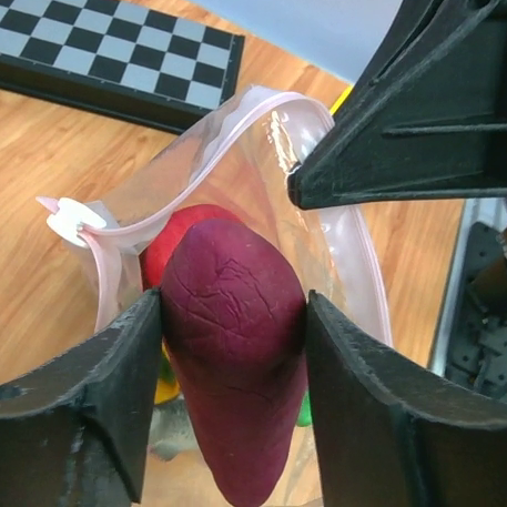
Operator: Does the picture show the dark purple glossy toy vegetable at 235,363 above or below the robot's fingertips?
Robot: below
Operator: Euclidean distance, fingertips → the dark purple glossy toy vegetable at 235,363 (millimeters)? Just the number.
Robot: 22
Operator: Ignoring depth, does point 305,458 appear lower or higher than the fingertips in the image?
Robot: lower
